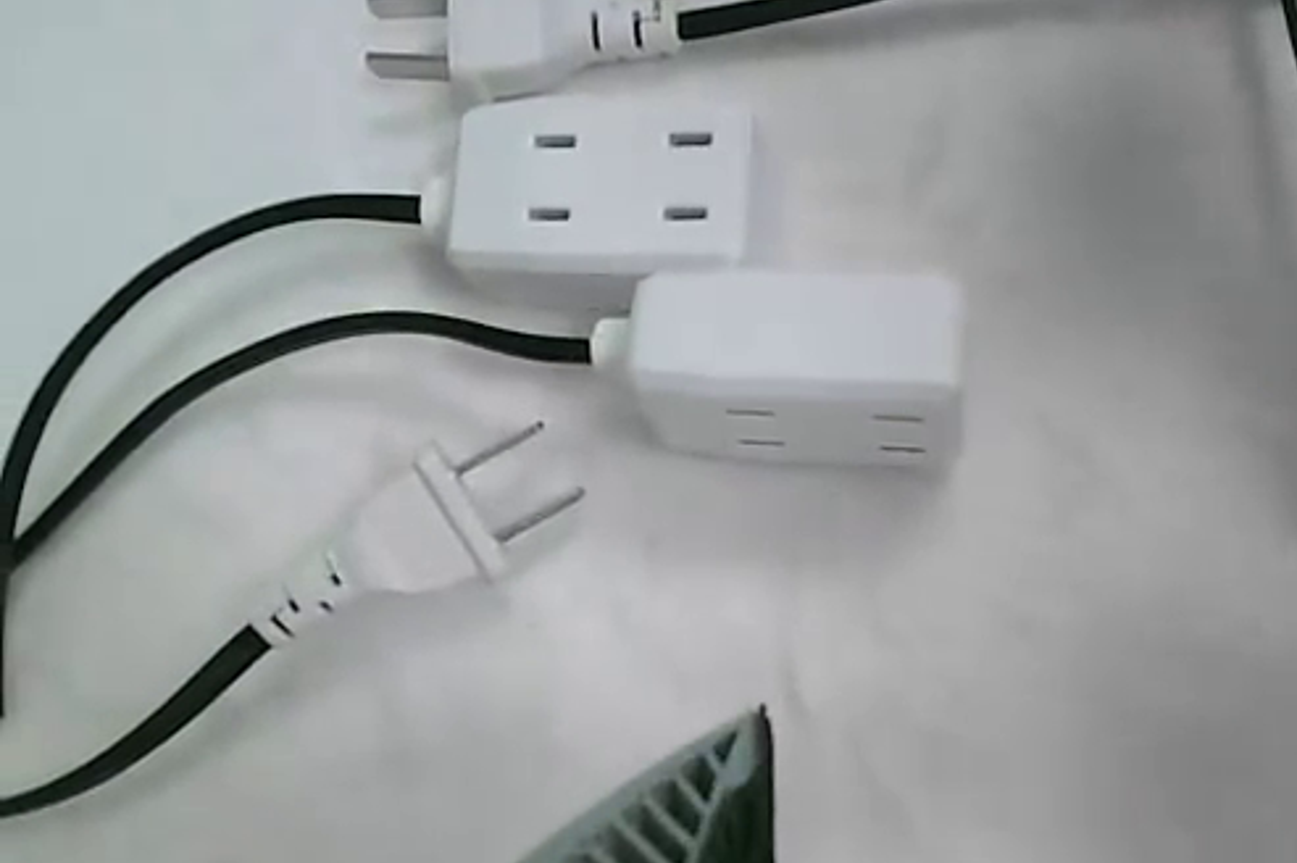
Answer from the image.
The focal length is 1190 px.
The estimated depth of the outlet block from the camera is 15.7 centimetres.
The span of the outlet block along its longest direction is 4.6 centimetres.
